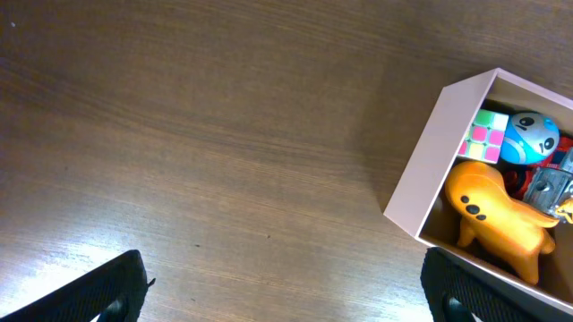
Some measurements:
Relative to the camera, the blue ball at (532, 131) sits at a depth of 32.3 cm.
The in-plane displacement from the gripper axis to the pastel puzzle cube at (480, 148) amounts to 21.9 cm to the right and 5.8 cm down.
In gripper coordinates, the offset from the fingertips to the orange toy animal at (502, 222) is 24.0 cm to the right, 13.0 cm down and 18.9 cm forward.
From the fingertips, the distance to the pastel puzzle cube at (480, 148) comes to 32.5 cm.
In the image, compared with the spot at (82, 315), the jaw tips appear higher.
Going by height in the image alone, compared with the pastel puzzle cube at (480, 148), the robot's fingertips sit lower.
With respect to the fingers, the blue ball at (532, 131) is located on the right.
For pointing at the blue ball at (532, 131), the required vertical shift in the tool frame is down.
